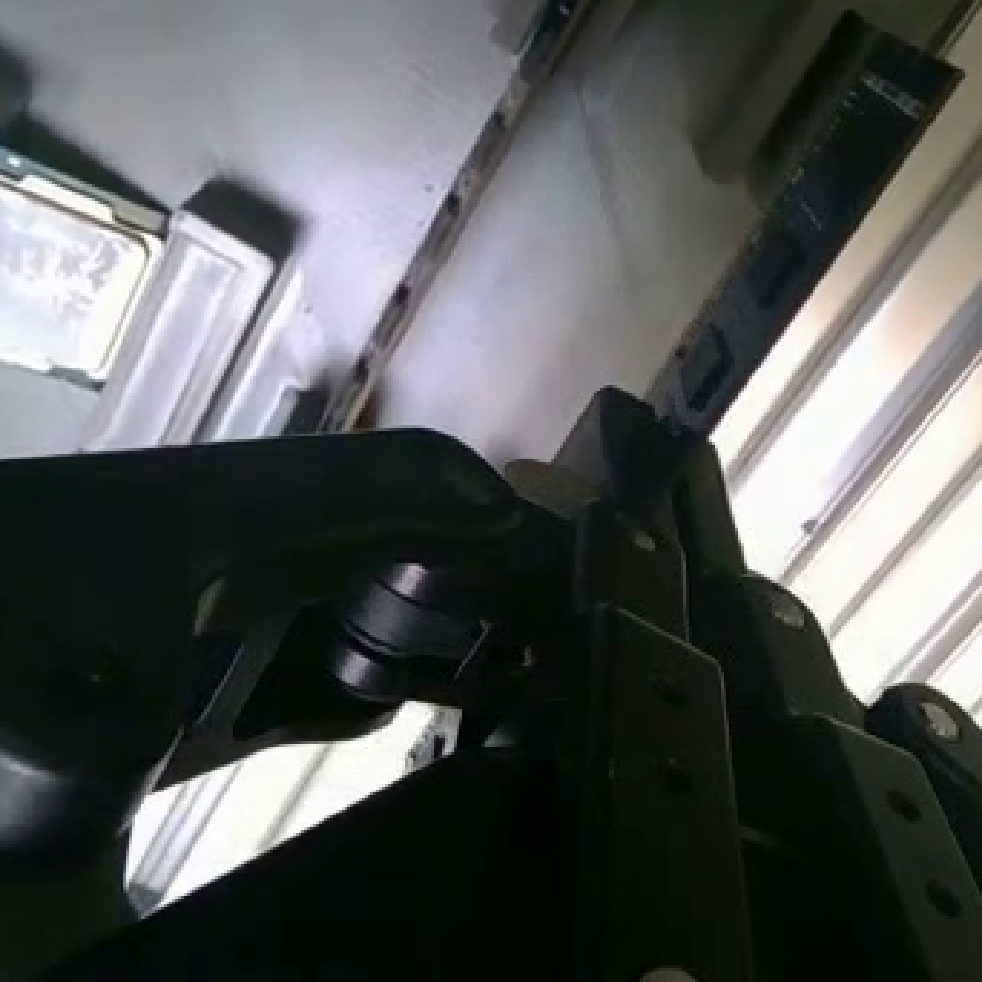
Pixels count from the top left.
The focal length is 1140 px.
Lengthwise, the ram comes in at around 5 centimetres.
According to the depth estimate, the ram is 14 centimetres from the camera.
